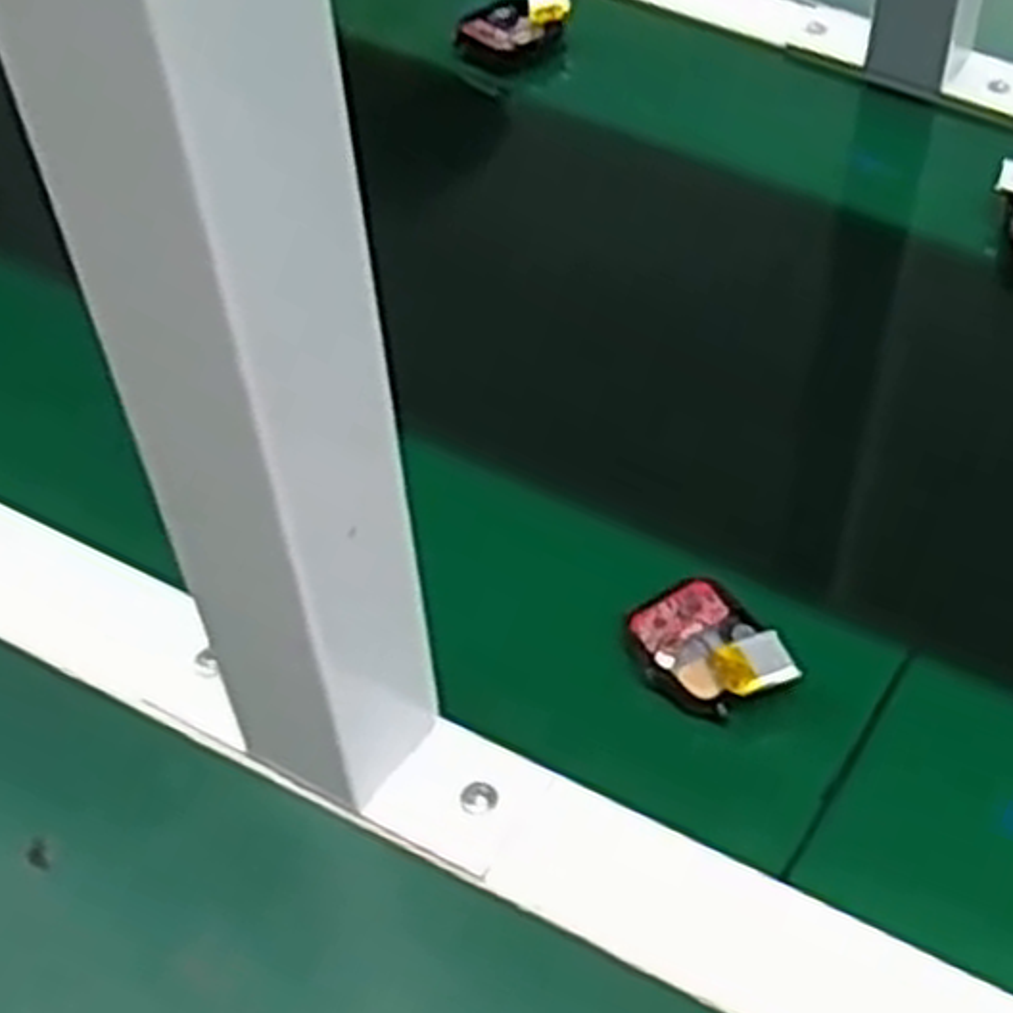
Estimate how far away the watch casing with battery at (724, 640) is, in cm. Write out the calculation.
Opposite edges: (653, 597), (726, 718)
Physical size ≈ 4.3 cm
Size in pixels = √((726 - 653)² + (718 - 597)²) = 141 px
Focal length ≈ 1400 px
Distance = focal length × physical size / size in pixels = 1400 × 4.3 / 141 = 42.7 cm
